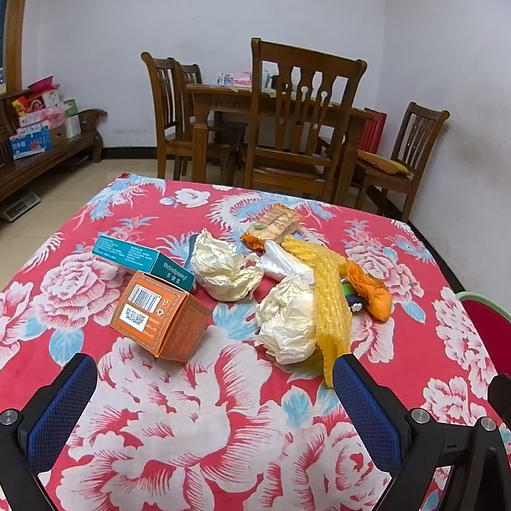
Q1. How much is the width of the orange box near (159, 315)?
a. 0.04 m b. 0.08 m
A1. a

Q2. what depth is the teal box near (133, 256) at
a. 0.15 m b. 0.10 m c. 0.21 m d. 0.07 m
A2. c

